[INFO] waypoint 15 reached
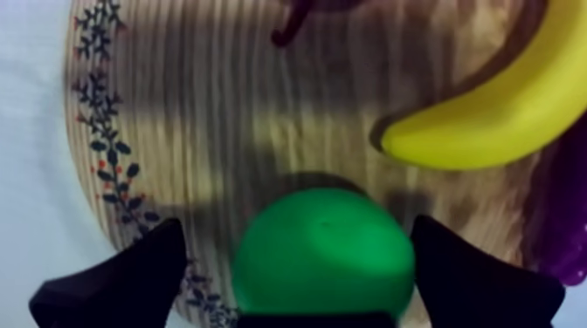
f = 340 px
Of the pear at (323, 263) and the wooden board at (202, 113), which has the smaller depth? the pear
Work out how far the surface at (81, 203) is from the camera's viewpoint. 159 mm
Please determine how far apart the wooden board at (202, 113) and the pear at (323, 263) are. 79 mm
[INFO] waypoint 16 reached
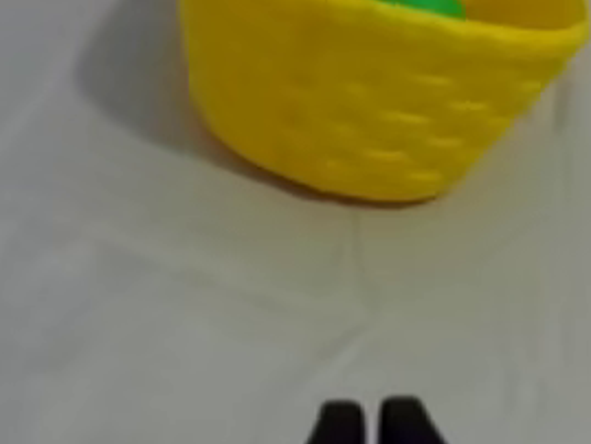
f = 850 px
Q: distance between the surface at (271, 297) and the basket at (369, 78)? 103 mm
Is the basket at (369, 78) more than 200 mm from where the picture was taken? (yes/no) yes
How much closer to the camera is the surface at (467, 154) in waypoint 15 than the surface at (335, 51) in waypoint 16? 229 mm
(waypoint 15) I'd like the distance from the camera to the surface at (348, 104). 138 mm
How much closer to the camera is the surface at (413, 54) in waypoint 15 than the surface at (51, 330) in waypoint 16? 208 mm
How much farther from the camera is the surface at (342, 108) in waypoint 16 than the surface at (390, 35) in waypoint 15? 240 mm
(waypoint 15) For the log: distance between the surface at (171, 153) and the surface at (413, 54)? 112 mm
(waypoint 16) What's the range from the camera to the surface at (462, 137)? 379 mm
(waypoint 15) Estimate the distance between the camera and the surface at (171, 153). 141 mm
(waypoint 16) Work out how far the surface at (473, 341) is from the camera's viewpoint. 371 mm
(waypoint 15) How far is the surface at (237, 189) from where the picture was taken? 150 mm
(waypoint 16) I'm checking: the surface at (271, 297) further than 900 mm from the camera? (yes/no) no
